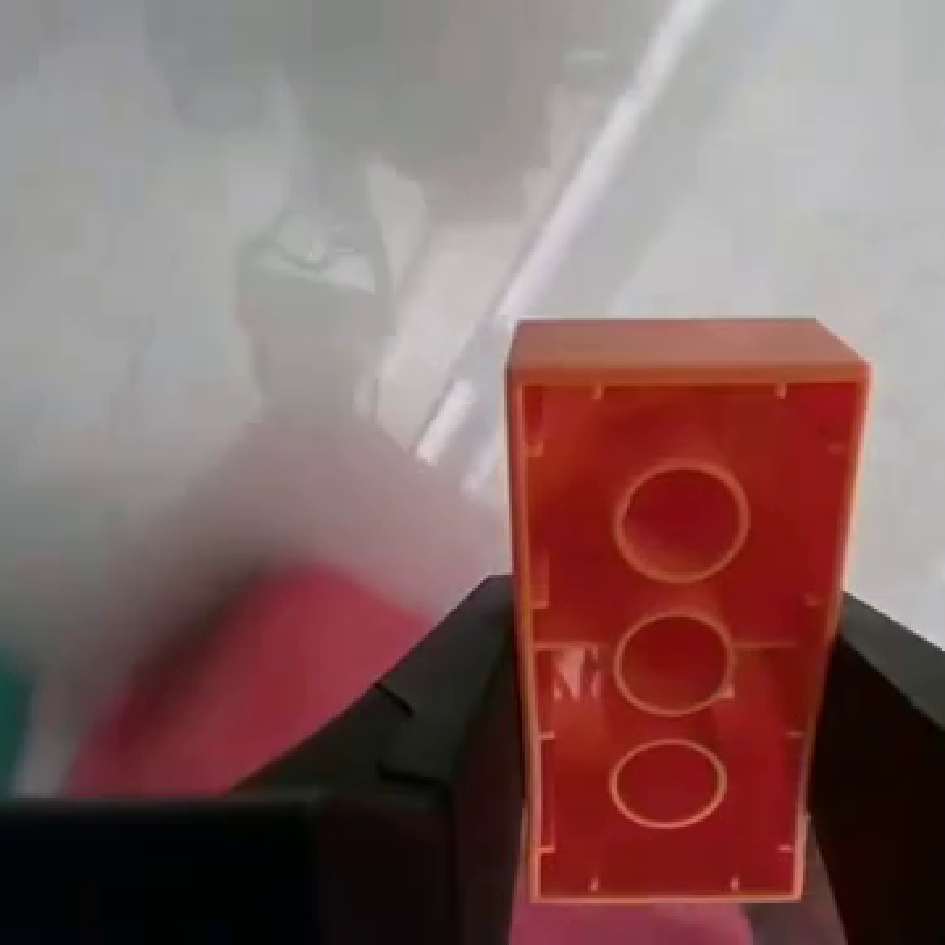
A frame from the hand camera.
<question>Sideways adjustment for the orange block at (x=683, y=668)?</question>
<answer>0.001 m to the right</answer>
